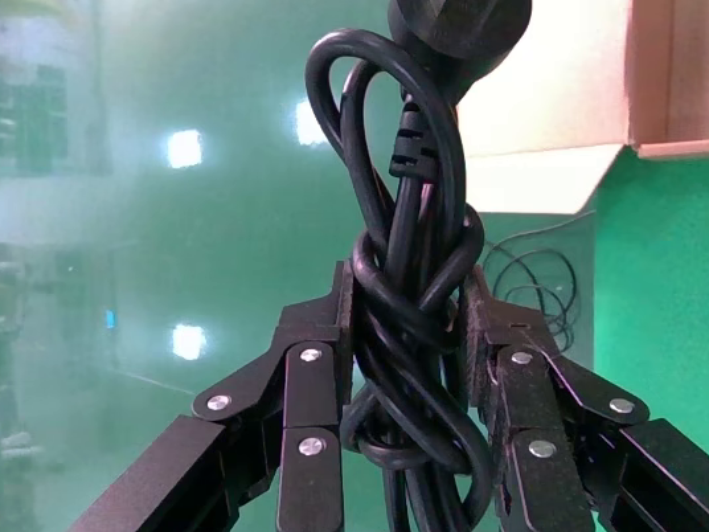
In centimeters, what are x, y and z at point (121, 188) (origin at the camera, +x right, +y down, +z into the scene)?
(-36.4, -12.1, 91.5)

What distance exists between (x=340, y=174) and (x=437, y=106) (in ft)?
1.52

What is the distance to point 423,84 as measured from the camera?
137mm

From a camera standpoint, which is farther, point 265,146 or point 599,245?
point 265,146

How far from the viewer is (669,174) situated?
15.38 inches

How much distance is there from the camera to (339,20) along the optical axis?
0.58 metres

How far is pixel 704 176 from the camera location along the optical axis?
37.7 cm

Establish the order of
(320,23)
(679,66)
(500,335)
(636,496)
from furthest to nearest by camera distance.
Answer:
(320,23) > (679,66) > (500,335) > (636,496)

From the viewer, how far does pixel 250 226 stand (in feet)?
2.31

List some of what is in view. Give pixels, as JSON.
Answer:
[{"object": "knotted black power cord", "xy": [413, 298]}]

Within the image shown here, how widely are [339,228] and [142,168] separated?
1.349 feet

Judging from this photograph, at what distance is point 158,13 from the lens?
0.81 metres

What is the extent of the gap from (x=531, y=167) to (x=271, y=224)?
1.075 ft

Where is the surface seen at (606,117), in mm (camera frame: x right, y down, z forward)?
(187, -110, 421)

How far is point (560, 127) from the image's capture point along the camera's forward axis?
444mm

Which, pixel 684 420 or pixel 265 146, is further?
pixel 265 146

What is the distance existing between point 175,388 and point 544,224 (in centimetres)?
61.2

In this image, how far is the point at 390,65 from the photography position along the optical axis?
0.456ft
